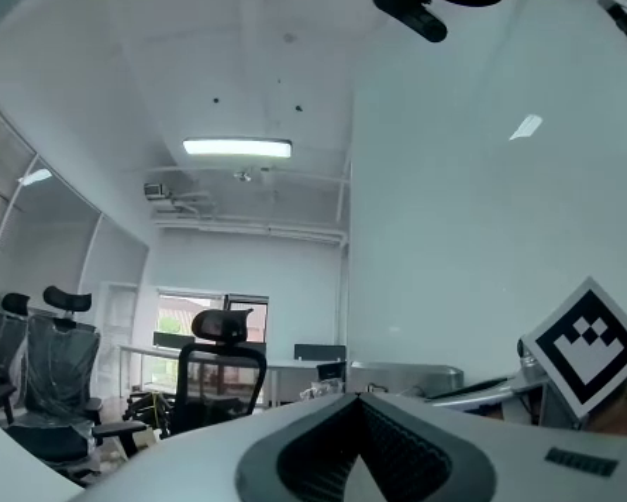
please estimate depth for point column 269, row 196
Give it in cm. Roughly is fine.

420 cm.

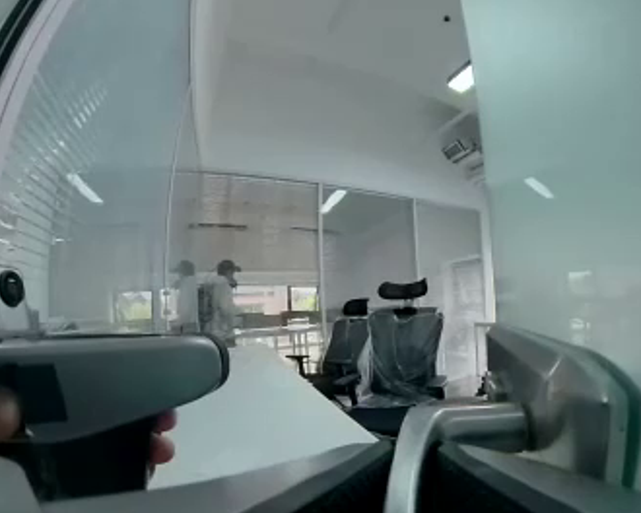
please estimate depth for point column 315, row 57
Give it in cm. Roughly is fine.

314 cm.

